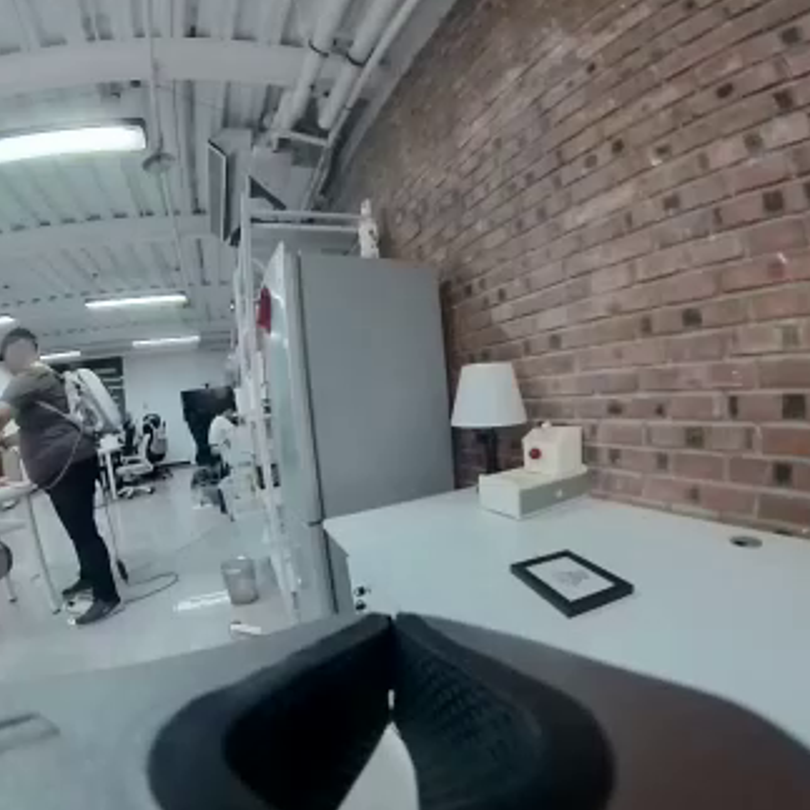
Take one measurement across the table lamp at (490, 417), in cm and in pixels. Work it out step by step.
Actual size ~ 19.6 cm
Edges: (452, 417), (525, 417)
Size in the image = 525 - 452 = 73 px
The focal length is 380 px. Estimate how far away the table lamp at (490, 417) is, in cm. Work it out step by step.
Distance from the camera = focal length * actual size / size in the image = 380 * 19.6 / 73 = 102.0 cm
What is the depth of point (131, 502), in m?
4.354
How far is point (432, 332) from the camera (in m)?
1.262
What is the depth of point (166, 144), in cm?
185.9
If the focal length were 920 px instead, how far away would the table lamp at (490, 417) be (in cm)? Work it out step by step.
Distance from the camera = focal length * actual size / size in the image = 920 * 19.6 / 73 = 247.0 cm
